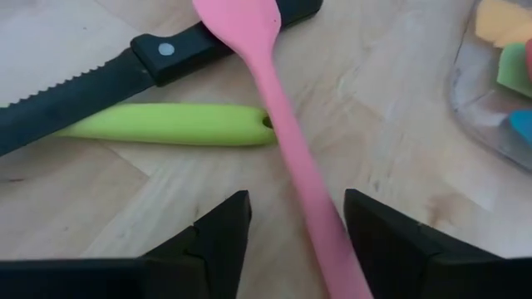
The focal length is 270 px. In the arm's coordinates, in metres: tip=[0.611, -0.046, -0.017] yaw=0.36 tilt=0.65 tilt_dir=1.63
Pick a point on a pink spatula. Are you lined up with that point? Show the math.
Pink spatula: pixel (283, 124)
Spot straight below the gripper: (293, 198)
Offset right in the picture ≈ -0.012 m
Offset up in the picture ≈ 0.020 m
Picture right, in the arm's axes = (cos(yaw), sin(yaw)) = (cos(0.36), sin(0.36)) = (0.936, 0.352)
Picture up, in the arm's axes = (-sin(yaw), cos(yaw)) = (-0.352, 0.936)
Move = offset right × picture right + offset up × picture up = -0.012 × (0.936, 0.352) + 0.020 × (-0.352, 0.936) = (-0.018, 0.014) m
New position = tip + move = (0.611, -0.046) + (-0.018, 0.014) = (0.593, -0.032) m
Distance to move = √((-0.018)² + 0.014²) = 0.023 m
Lined up (within 0.02 m)? 0.023 ≥ 0.02, so no
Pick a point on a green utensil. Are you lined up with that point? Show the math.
Green utensil: pixel (167, 124)
Spot straight below the gripper: (293, 198)
Offset right in the picture ≈ -0.046 m
Offset up in the picture ≈ 0.017 m
Picture right, in the arm's axes = (cos(yaw), sin(yaw)) = (cos(0.36), sin(0.36)) = (0.936, 0.352)
Picture up, in the arm's axes = (-sin(yaw), cos(yaw)) = (-0.352, 0.936)
Move = offset right × picture right + offset up × picture up = -0.046 × (0.936, 0.352) + 0.017 × (-0.352, 0.936) = (-0.049, 0.000) m
New position = tip + move = (0.611, -0.046) + (-0.049, 0.000) = (0.562, -0.046) m
Distance to move = √((-0.049)² + 0.000²) = 0.049 m
Lined up (within 0.02 m)? 0.049 ≥ 0.02, so no
